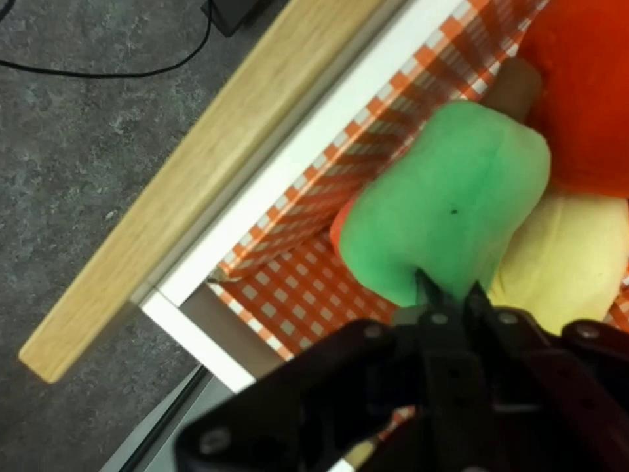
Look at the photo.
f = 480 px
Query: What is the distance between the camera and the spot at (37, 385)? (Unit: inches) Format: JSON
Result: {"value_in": 60.5}
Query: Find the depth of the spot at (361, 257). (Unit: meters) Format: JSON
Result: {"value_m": 0.162}
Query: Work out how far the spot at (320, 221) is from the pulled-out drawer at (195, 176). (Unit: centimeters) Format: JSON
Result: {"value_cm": 8.5}
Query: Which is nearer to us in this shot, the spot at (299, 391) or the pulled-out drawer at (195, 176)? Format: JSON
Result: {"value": "spot at (299, 391)"}
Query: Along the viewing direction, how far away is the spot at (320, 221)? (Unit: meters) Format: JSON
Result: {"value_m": 0.223}
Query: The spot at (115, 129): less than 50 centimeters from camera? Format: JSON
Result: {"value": false}
